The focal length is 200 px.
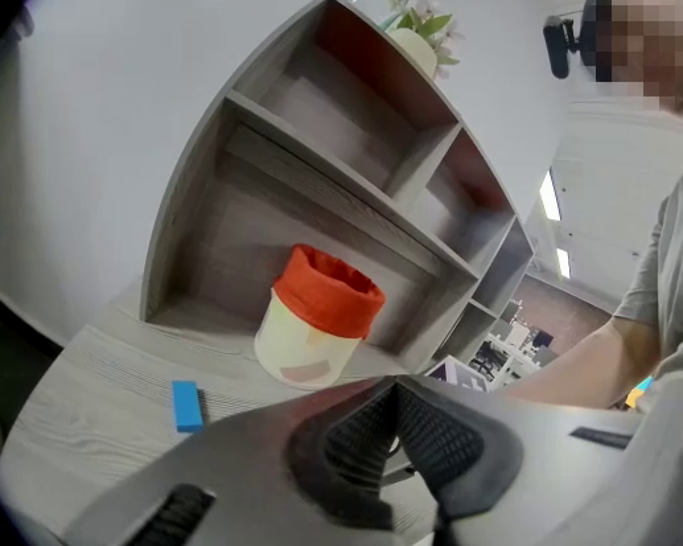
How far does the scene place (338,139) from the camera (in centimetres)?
35.5

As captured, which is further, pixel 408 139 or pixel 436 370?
pixel 408 139

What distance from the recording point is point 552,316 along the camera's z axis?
2.563 m

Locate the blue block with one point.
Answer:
(188, 407)

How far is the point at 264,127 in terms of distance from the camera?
249 millimetres

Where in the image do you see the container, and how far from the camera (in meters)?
(307,341), 0.290 meters

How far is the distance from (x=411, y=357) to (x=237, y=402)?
0.472 metres

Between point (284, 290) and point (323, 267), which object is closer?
point (284, 290)

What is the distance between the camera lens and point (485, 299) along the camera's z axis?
2.020ft

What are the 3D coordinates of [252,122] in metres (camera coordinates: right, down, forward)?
(-0.137, -0.217, 0.250)

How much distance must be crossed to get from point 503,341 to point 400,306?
2.183 metres

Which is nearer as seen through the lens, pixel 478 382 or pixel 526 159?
pixel 478 382

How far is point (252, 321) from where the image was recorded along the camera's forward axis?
425 millimetres

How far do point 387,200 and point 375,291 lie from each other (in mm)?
176

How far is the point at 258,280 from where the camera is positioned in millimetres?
412

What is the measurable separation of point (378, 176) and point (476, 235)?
0.338 meters

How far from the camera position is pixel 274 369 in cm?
31.0

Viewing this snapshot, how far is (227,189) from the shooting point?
334 millimetres

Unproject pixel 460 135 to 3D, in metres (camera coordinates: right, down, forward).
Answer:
(0.220, -0.276, 0.301)
